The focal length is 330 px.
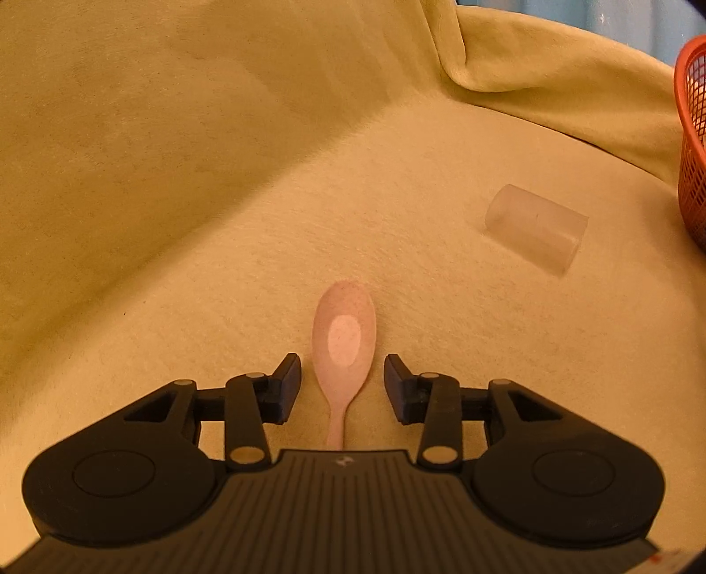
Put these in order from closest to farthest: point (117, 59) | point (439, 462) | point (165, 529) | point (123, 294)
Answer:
point (165, 529) < point (439, 462) < point (117, 59) < point (123, 294)

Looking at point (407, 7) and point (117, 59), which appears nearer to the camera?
point (117, 59)

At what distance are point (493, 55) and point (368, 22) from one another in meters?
0.224

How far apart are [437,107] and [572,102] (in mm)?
207

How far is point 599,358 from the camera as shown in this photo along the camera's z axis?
16.0cm

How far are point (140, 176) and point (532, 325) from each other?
0.281m

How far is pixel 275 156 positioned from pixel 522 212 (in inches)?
8.68

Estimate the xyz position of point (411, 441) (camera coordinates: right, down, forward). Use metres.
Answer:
(0.030, 0.074, 0.144)

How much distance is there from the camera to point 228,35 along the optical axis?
188 mm

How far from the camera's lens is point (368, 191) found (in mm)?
286

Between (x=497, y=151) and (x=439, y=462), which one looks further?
(x=497, y=151)

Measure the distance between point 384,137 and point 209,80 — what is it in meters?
0.214

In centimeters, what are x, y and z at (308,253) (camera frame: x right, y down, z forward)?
(-2.9, -2.4, 24.0)

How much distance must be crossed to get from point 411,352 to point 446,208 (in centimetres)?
13.7

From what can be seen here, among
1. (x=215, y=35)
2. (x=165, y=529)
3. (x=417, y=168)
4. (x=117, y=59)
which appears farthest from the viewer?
(x=417, y=168)

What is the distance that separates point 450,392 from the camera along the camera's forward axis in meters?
0.089

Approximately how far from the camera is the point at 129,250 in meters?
0.209

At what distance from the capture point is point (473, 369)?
0.560 ft

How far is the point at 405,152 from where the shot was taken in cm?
32.9

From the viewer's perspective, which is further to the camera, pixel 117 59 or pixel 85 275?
pixel 85 275

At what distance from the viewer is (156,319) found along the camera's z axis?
214 millimetres

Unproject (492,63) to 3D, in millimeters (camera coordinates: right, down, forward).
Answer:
(221, -343, 389)

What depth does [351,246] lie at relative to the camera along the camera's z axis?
9.53 inches
